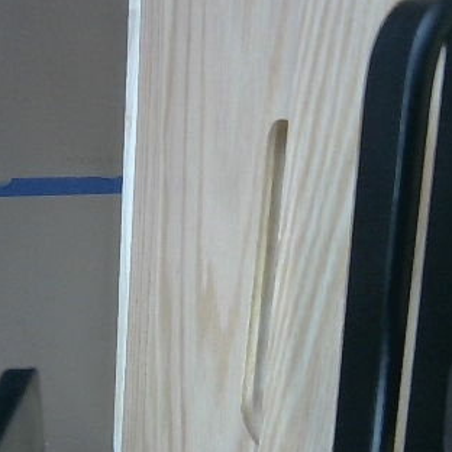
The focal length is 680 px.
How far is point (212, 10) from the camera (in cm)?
27.8
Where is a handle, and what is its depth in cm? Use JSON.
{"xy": [386, 310], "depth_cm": 13.8}
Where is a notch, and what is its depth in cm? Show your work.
Pixel: (267, 283)
Edge pixels: (249, 431), (280, 121)
Size in the image = √((280 - 249)² + (431 - 121)²) = 312 px
Physical size ≈ 12.1 cm
Distance = focal length · physical size / size in the image = 680 · 12.1 / 312 = 26.4 cm
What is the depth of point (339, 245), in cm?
21.1
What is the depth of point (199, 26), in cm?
28.9
